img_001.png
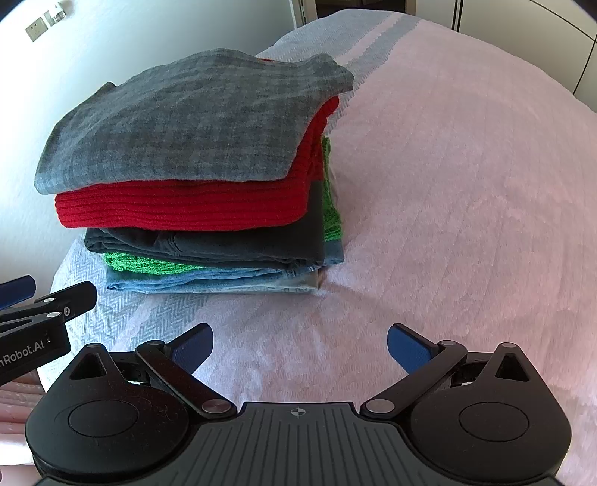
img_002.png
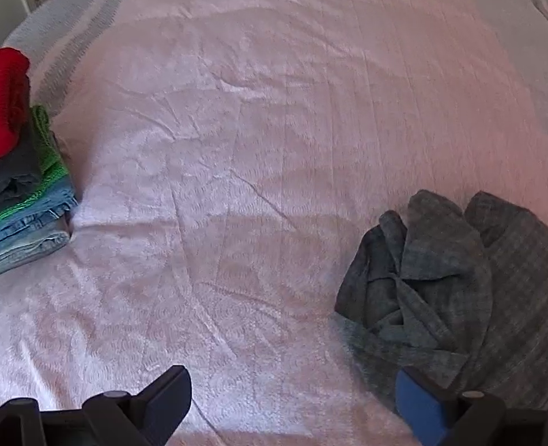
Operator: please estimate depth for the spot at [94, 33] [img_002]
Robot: 0.800 m
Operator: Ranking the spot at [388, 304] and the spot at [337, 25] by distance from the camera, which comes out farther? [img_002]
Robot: the spot at [337, 25]
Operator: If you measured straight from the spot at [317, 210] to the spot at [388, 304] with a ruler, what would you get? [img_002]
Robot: 0.148 m
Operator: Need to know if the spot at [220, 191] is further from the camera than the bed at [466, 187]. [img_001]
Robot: no
